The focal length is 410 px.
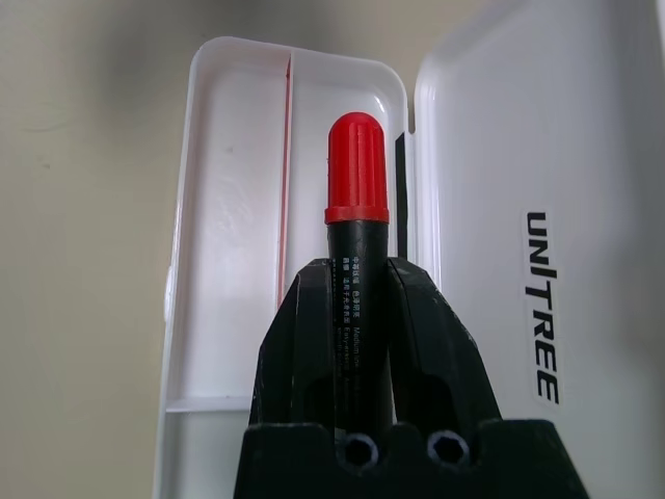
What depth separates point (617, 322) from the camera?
0.095 meters

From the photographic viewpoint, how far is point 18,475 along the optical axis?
12.8 cm

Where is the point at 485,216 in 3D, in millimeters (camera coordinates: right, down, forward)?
(53, -11, 137)

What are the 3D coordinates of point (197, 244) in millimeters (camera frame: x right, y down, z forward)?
(-48, -2, 152)

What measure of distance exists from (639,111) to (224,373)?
0.464ft

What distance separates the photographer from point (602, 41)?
0.341ft

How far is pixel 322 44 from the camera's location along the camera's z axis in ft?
0.590

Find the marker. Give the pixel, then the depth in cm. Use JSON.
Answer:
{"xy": [358, 172], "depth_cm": 11.1}

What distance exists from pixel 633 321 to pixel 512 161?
5.8cm

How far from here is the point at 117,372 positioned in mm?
140

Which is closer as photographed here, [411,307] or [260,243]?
[411,307]

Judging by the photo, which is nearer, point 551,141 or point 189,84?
point 551,141

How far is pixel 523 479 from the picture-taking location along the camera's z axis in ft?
0.182

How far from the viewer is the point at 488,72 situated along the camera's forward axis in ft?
0.459

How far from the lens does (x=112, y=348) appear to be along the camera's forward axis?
141 millimetres

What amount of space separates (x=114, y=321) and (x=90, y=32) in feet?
0.370

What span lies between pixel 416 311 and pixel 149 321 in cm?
10.0

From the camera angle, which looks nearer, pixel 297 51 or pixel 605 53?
pixel 605 53
